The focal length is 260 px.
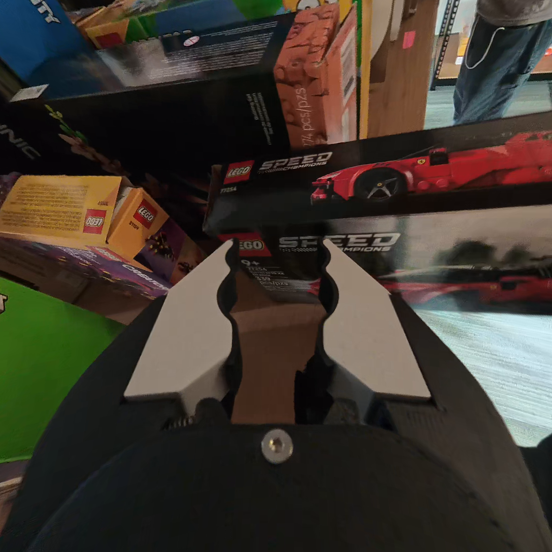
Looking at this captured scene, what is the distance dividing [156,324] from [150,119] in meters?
0.166

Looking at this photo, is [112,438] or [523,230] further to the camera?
[523,230]

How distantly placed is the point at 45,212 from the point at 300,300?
20.7 centimetres

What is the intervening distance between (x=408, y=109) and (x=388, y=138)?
0.289m

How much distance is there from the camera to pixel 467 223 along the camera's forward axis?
0.398 ft

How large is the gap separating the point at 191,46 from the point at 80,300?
1.093 ft

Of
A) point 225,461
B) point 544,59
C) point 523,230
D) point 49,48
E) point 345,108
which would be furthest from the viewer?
point 544,59

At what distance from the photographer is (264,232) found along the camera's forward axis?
0.499 ft

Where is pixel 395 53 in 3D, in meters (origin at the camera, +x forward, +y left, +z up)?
(0.411, -0.199, 0.370)

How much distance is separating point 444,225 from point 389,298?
0.064 metres

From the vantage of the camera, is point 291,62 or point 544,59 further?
point 544,59

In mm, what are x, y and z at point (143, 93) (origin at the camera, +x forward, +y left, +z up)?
(161, 84, 117)

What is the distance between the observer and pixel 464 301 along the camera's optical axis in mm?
185

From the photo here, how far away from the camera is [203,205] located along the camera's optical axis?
0.253m

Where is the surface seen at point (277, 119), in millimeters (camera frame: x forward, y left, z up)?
(152, -1, 95)

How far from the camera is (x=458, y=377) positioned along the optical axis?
0.066 metres

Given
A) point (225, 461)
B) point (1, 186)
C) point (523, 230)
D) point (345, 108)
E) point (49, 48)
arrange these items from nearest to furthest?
point (225, 461) < point (523, 230) < point (345, 108) < point (1, 186) < point (49, 48)

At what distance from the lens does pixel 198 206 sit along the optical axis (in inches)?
10.23

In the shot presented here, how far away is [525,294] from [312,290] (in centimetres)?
14.5

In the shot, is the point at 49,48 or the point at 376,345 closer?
the point at 376,345

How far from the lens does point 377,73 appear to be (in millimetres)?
376

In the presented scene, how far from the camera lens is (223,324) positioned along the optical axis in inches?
3.20

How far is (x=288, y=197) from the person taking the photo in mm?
148
